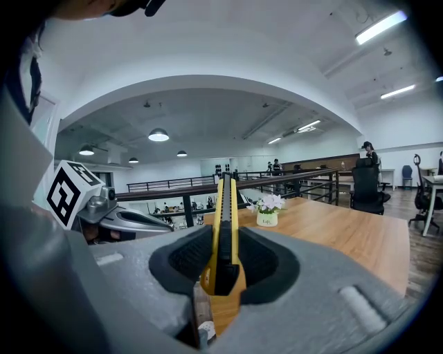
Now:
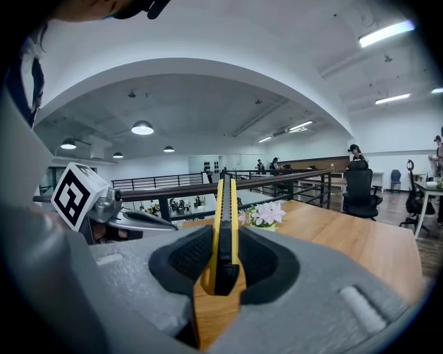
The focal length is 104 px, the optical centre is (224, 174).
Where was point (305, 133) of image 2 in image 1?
[314, 132]
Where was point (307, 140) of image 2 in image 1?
[317, 139]
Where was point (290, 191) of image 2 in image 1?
[296, 190]
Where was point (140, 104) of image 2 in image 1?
[154, 112]
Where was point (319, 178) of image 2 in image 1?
[327, 176]
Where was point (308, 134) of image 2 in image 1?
[317, 133]
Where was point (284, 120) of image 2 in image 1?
[293, 121]
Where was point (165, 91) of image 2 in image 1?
[177, 100]
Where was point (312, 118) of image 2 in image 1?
[320, 117]
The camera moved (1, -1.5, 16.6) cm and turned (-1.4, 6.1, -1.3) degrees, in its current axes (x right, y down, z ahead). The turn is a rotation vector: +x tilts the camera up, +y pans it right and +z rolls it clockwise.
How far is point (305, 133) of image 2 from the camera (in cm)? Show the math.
Match in image 1: (314, 132)
Lens distortion: too large to triangulate
Depth by eye ≈ 448.9 cm
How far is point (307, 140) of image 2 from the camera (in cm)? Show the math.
Match in image 1: (317, 139)
Lens distortion: too large to triangulate
Depth by eye ≈ 443.5 cm
